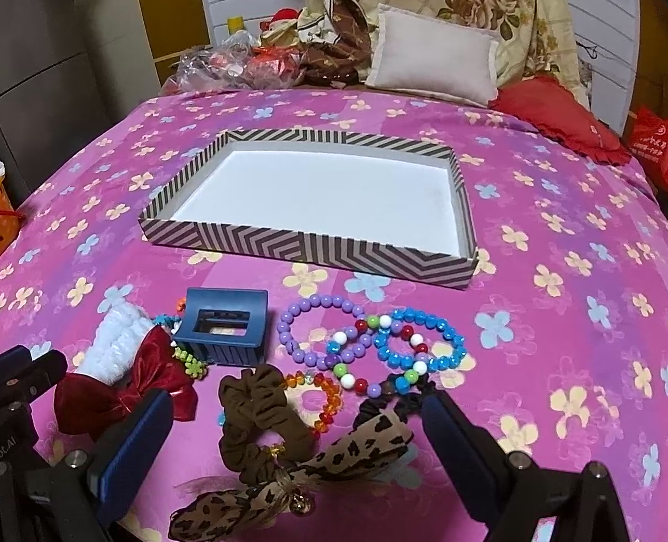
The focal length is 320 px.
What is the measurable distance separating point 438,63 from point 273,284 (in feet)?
3.003

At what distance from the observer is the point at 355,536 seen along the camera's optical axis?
0.136 m

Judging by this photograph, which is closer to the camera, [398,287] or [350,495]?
[350,495]

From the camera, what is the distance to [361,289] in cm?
26.7

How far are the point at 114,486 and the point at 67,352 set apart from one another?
0.256 metres

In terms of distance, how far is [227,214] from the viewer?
0.341m

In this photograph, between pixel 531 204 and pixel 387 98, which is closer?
pixel 531 204

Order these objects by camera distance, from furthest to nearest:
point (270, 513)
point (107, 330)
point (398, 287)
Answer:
point (398, 287) → point (107, 330) → point (270, 513)

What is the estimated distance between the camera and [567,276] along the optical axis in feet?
0.920

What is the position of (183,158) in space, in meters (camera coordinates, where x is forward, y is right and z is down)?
(0.469, -0.246, -0.197)

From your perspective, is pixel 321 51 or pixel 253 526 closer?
pixel 253 526

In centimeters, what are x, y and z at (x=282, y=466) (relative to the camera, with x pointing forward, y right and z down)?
(15.1, -2.6, 10.8)

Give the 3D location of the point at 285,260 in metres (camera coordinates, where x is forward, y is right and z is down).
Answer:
(0.290, -0.045, -0.010)

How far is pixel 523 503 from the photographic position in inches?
1.89

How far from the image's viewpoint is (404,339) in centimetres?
23.1

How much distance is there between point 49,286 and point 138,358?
23.7 cm

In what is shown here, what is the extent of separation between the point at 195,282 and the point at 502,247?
1.025 feet

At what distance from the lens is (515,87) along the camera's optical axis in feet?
2.342

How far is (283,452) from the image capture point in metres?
0.158

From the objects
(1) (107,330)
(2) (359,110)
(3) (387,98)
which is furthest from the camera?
(3) (387,98)

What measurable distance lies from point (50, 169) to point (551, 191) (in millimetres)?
1597

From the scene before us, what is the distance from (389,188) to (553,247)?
213 millimetres

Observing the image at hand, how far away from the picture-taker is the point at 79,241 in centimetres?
33.2
